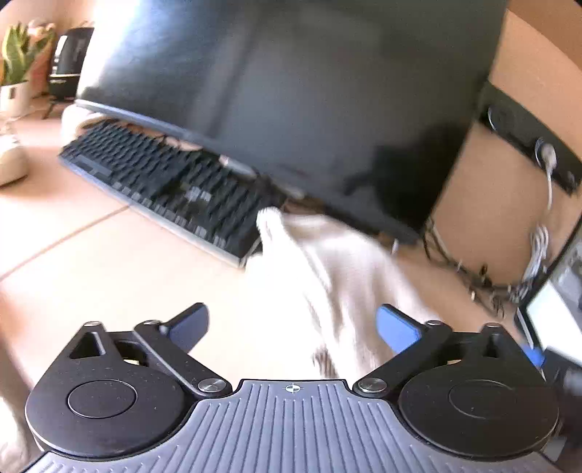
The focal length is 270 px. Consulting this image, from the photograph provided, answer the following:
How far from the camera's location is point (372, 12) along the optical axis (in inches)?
9.51

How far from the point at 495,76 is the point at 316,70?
371mm

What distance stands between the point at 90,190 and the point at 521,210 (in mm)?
806

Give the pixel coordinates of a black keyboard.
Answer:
[164, 182]

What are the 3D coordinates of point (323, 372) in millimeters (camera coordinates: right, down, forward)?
(29, 104, 202)

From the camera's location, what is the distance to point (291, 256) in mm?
254

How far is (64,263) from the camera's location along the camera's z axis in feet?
0.78

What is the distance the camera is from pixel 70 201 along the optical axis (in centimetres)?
32.1

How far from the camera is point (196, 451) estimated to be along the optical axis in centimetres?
4.0

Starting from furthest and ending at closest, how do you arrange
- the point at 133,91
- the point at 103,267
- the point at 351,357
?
1. the point at 133,91
2. the point at 103,267
3. the point at 351,357

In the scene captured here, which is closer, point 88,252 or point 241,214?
point 88,252

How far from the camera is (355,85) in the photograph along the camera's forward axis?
28.9 centimetres

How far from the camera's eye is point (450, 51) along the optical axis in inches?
9.00

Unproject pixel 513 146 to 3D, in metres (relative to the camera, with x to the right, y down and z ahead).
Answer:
(0.436, -0.185, 0.373)

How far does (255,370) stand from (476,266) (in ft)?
1.73

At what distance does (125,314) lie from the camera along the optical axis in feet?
0.74

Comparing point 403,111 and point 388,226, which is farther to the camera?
point 388,226

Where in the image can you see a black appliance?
(69,62)

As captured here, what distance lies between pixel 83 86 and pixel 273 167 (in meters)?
0.49

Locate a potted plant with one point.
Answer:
(18,62)

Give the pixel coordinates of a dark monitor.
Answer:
[291, 91]
